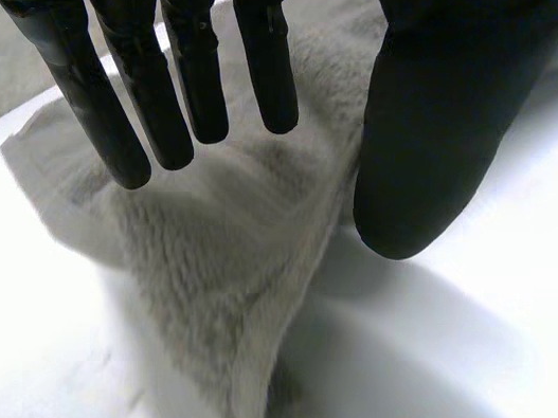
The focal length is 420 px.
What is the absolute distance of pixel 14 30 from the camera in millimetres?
546

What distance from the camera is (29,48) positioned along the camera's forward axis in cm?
56.2

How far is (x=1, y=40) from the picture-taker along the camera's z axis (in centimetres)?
54.2

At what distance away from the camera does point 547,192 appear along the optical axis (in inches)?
9.69

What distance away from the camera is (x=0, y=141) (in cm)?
50.5
